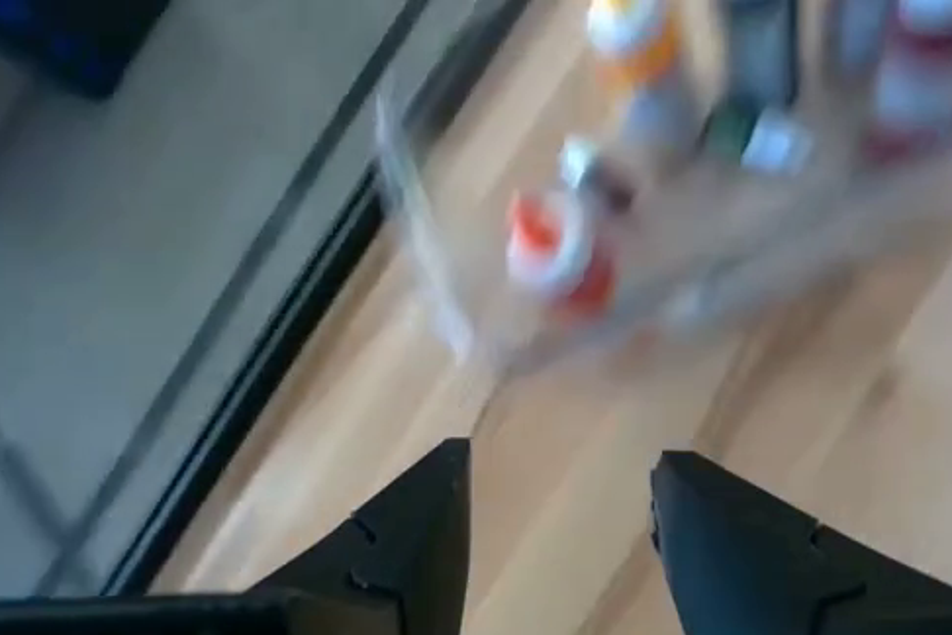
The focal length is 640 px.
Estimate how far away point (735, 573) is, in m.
0.08
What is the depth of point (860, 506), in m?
0.25
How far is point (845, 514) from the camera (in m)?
0.25
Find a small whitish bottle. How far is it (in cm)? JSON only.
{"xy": [633, 67], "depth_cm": 24.6}
